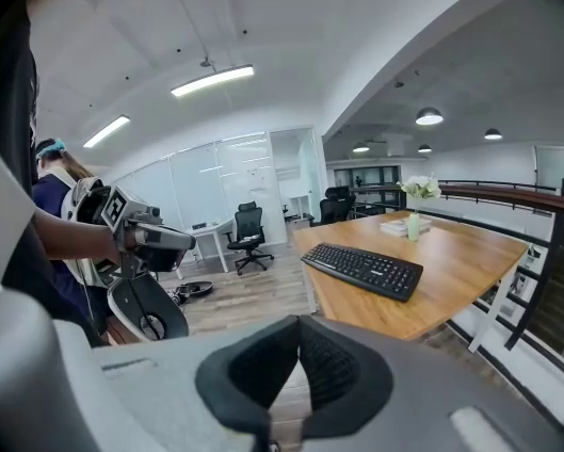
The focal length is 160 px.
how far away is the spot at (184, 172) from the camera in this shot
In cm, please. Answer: Around 309 centimetres
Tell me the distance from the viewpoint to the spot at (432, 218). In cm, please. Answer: Around 85 centimetres
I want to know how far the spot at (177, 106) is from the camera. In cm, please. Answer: Around 270 centimetres
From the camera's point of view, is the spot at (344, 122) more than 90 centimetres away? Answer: Yes
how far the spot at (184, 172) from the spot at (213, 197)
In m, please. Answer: Around 0.86 metres
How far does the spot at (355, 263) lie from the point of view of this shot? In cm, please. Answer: Around 49 centimetres
